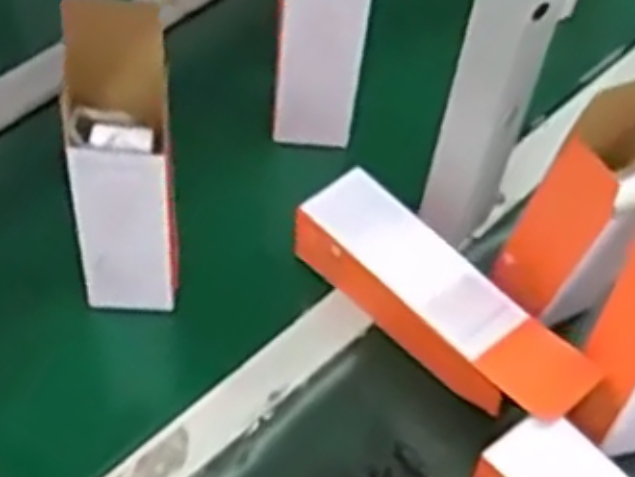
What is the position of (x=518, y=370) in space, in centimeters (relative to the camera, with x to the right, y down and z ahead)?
(13.6, 8.9, 75.0)

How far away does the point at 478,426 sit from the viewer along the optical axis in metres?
0.79

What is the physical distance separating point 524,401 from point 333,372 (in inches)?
5.49

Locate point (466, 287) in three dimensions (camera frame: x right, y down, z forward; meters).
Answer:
(0.106, 0.035, 0.792)

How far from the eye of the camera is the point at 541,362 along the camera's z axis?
2.462ft

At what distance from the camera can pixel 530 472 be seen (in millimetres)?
716

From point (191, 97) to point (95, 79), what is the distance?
0.29 m

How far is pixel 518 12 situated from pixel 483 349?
226 mm

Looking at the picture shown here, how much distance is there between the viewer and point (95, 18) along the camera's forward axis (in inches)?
26.96

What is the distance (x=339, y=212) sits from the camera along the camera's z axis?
2.699 ft

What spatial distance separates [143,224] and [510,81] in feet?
0.86

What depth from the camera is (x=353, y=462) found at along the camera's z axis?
768 mm

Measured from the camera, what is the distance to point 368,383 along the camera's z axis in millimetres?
798

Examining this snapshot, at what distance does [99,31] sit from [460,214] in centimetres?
30.1

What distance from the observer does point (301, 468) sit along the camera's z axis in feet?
2.48

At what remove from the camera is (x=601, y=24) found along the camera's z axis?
46.47 inches

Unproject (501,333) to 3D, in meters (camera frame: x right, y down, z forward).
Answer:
(0.127, 0.066, 0.772)

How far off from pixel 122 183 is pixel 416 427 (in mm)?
267
